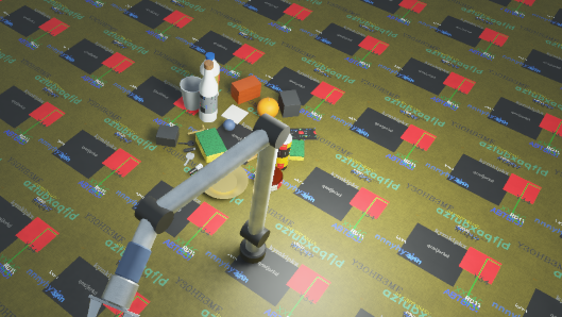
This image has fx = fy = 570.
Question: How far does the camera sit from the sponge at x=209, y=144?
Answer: about 1.80 m

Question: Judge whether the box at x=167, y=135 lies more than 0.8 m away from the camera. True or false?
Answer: true

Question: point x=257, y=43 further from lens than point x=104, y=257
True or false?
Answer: true

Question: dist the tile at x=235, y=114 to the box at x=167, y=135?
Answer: about 0.26 m

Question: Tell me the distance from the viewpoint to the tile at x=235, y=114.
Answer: about 1.95 m

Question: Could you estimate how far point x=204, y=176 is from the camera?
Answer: about 1.17 m

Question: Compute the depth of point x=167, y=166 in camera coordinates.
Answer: about 1.77 m

